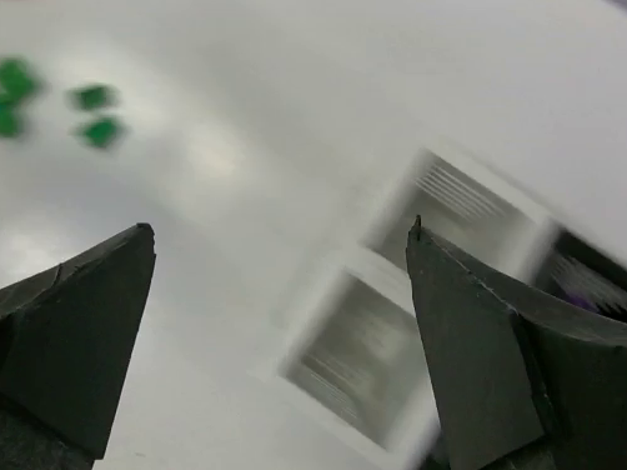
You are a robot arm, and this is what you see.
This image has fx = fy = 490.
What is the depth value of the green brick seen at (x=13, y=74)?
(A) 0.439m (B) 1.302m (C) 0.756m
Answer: (A) 0.439m
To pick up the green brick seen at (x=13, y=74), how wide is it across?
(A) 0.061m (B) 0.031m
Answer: (B) 0.031m
